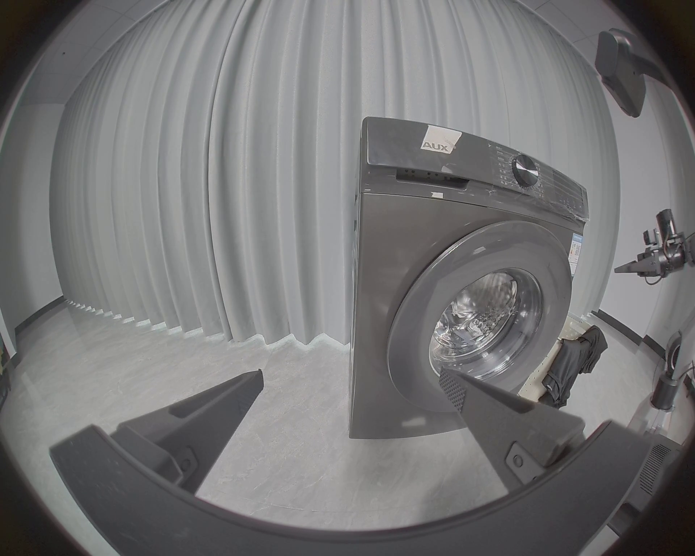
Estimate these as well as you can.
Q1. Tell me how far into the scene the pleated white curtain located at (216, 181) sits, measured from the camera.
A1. 66.7 centimetres

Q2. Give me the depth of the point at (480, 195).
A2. 25.4 centimetres

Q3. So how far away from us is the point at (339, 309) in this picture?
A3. 90.9 centimetres

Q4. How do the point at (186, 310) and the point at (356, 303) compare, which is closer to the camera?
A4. the point at (356, 303)

